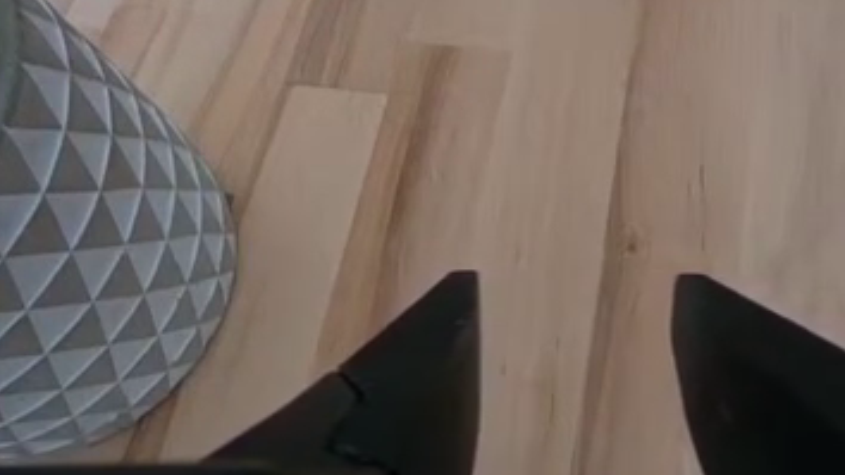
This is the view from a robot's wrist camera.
Looking at the image, how far left or right of the fingertips is the white patterned plant pot seen at (27, 325)?
Answer:
Left by 13.1 cm.
Tell me how much farther the gripper must advance to line up with the white patterned plant pot seen at (27, 325).
Answer:
7.2 cm.
